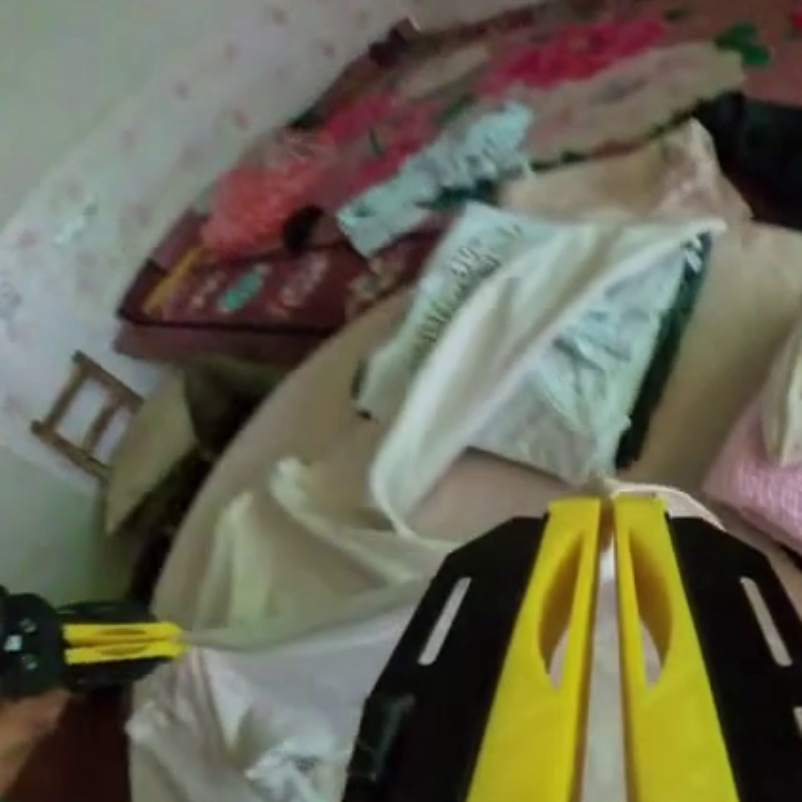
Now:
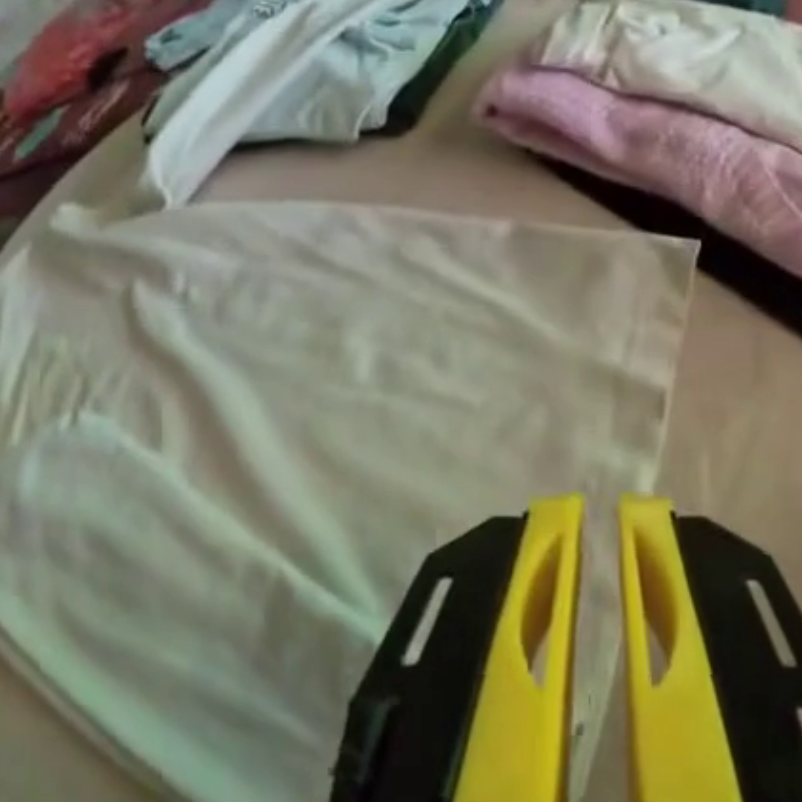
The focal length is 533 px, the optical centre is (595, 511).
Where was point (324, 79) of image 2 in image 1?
[542, 408]
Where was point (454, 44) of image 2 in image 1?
[670, 337]
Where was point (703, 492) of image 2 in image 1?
out of view
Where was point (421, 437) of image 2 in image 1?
out of view
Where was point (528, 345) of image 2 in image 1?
hidden
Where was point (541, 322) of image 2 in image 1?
hidden
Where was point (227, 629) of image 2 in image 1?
out of view
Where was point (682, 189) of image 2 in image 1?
out of view
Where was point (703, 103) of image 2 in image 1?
out of view
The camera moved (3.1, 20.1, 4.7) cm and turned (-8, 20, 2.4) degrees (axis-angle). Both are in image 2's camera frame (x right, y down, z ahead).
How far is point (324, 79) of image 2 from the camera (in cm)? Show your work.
Match in image 1: (542, 408)
Lens distortion: too large to triangulate
Estimated depth ≈ 29.5 cm
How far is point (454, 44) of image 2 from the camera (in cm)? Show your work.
Match in image 1: (670, 337)
Lens distortion: too large to triangulate
Estimated depth ≈ 34.7 cm
